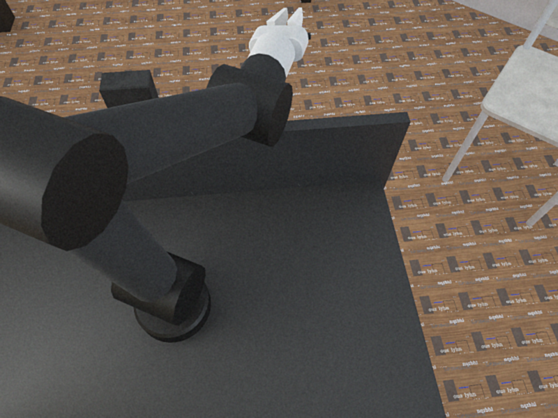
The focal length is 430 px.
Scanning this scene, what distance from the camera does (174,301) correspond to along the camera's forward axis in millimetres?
507

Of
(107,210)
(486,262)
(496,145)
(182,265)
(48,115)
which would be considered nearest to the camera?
(48,115)

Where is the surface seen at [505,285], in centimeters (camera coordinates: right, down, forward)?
(87.1, 29.7, 165.4)

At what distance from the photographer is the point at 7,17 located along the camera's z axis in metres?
2.363

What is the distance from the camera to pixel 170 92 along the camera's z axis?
2.163m

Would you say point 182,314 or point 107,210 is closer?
point 107,210

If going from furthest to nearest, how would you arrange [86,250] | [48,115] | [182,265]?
1. [182,265]
2. [86,250]
3. [48,115]

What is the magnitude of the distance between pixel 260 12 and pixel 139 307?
233.2 centimetres

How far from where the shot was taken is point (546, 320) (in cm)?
158.7

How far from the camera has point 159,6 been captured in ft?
8.248

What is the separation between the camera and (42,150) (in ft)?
0.814

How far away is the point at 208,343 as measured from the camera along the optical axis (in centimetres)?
61.3

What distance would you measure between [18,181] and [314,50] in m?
2.276

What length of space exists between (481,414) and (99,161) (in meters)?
1.563

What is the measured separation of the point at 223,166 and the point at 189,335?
0.849 ft

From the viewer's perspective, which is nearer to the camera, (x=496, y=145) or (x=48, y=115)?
(x=48, y=115)

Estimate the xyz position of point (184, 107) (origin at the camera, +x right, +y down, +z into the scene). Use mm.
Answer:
(-86, -93, 392)

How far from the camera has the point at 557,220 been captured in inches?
70.99

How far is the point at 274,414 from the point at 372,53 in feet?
7.006

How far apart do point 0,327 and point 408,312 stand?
59.7cm

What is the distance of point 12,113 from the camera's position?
0.266 meters

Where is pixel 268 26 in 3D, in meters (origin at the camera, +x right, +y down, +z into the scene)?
(-0.015, -0.268, 0.630)

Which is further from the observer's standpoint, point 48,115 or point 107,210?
point 107,210
